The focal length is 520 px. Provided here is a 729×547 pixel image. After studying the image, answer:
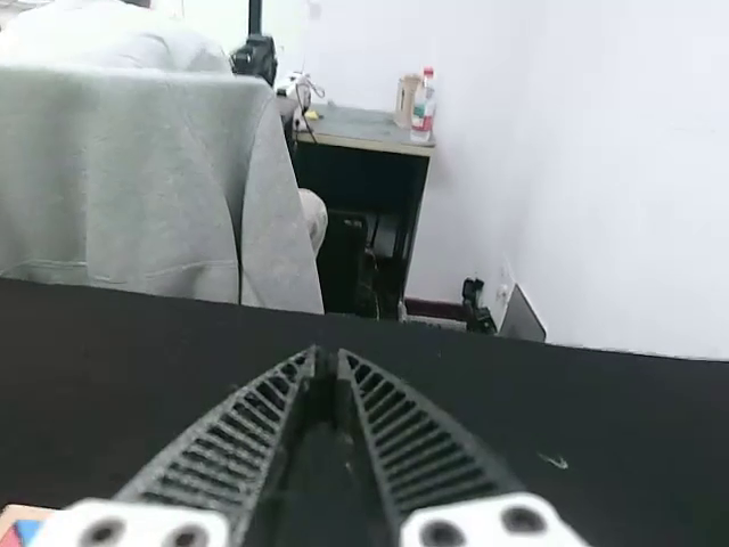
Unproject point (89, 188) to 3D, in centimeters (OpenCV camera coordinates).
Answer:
(-29.4, -8.5, 57.0)

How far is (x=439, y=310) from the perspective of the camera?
6.722ft

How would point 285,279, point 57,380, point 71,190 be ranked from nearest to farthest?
point 57,380 < point 71,190 < point 285,279

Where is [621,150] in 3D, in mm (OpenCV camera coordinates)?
(587, -256, 1160)

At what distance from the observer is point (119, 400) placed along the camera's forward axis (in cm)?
40.8

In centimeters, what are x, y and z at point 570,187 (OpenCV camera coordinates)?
(56.5, -20.9, 138.2)

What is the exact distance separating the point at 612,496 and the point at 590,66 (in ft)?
4.079

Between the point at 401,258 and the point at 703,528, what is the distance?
59.64 inches

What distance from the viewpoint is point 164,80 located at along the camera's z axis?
54.9cm

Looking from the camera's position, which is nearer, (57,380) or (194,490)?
(194,490)

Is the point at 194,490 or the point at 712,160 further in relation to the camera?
the point at 712,160

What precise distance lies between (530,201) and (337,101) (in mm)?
760

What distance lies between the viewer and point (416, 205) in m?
1.763

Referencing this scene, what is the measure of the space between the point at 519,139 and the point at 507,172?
0.135 metres

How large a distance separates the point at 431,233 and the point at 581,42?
834 millimetres

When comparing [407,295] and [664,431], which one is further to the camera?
[407,295]

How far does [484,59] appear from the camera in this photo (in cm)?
173.2

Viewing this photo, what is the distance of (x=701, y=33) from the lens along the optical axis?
0.939 metres

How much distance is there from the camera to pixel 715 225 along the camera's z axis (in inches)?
33.87

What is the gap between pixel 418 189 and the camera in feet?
5.711

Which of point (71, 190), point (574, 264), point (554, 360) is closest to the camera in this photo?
point (554, 360)

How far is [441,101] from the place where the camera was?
180.7cm

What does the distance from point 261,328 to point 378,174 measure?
1.288 m
